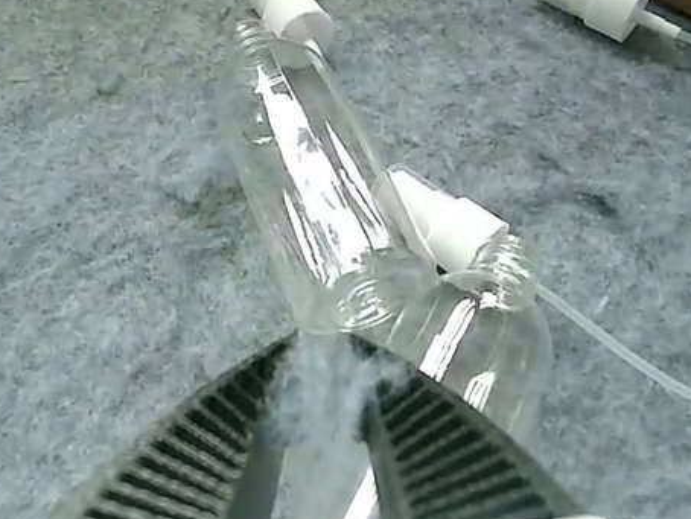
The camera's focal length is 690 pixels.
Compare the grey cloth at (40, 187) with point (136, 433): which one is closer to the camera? point (136, 433)
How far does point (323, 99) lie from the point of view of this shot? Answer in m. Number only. 0.225
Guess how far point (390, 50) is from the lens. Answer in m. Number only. 0.266
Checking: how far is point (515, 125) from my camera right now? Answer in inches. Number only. 9.8
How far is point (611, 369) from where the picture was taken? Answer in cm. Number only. 20.3
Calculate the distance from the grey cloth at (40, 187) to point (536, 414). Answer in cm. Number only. 17.2
